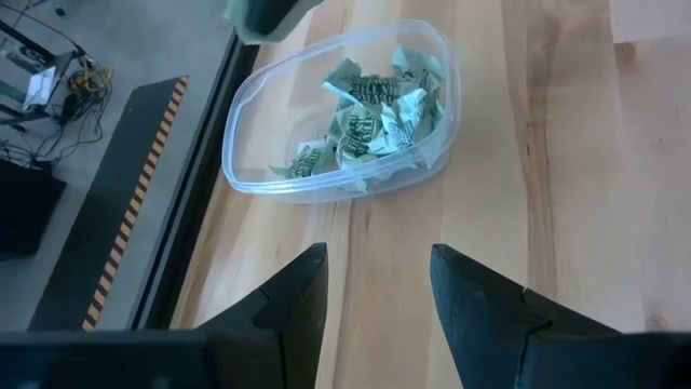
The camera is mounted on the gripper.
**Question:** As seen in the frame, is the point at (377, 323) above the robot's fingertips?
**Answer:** No.

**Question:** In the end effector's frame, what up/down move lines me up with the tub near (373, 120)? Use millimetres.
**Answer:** It's 29 millimetres up.

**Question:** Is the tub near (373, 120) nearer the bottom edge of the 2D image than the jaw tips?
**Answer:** No.

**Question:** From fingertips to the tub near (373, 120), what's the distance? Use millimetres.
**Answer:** 109 millimetres away.

